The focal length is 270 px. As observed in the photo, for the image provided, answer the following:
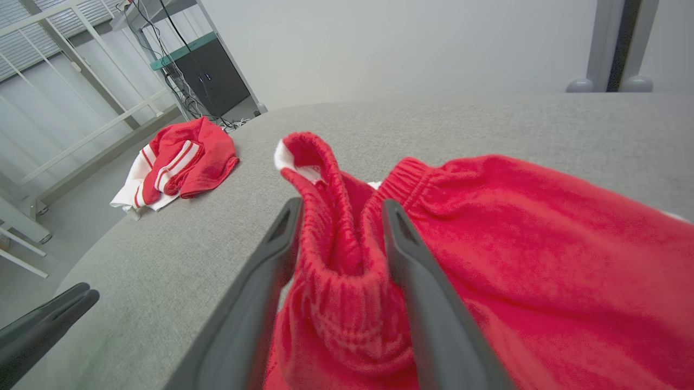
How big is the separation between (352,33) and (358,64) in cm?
7.1

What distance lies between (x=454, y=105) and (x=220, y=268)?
0.956 feet

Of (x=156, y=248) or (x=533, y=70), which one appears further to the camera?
(x=533, y=70)

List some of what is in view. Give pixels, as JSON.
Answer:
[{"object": "waistband", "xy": [339, 238]}]

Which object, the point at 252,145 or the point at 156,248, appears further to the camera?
the point at 252,145

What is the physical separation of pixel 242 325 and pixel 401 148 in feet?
0.753

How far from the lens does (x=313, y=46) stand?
28.33 inches

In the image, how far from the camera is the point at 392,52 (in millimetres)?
606

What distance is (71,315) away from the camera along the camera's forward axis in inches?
6.50

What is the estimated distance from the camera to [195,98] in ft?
5.280

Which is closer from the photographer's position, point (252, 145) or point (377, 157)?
point (377, 157)

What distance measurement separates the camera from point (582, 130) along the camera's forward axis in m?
0.205

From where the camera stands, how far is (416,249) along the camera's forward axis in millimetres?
83

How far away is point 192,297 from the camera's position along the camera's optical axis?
20.3cm

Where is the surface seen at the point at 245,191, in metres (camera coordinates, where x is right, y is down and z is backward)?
(-0.112, -0.001, -0.296)

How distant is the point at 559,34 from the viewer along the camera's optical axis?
1.390 feet

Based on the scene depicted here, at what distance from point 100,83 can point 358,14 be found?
2.425m

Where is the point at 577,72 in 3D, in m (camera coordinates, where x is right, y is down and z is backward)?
(0.395, -0.205, -0.441)
